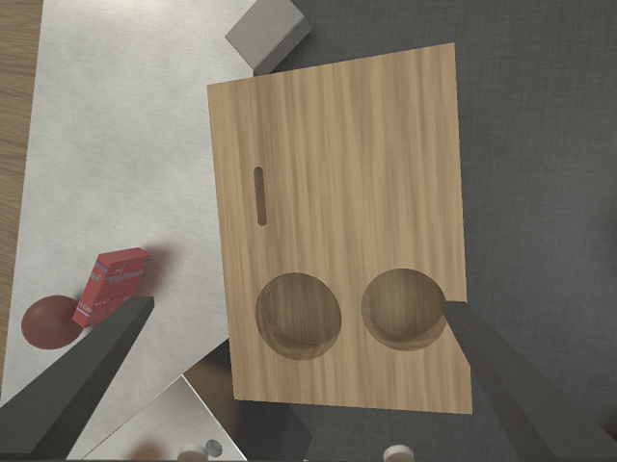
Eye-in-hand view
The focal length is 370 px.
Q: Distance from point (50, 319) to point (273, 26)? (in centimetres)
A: 25
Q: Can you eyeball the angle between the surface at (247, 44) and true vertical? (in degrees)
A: 90
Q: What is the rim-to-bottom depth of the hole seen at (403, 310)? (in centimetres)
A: 2
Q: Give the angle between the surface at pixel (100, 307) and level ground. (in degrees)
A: 90
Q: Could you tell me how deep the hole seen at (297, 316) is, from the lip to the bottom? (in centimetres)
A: 2
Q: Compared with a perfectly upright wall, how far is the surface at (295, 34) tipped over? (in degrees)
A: 1
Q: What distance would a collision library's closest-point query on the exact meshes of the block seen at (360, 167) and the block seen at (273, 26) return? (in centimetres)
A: 2
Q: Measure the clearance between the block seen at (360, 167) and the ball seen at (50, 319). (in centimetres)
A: 14
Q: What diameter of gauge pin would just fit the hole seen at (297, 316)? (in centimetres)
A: 4
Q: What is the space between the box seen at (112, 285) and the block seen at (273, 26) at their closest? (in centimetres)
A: 15
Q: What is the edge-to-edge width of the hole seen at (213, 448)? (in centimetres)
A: 1
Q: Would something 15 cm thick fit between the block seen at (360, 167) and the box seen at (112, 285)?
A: No
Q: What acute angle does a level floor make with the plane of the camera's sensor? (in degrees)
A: 15
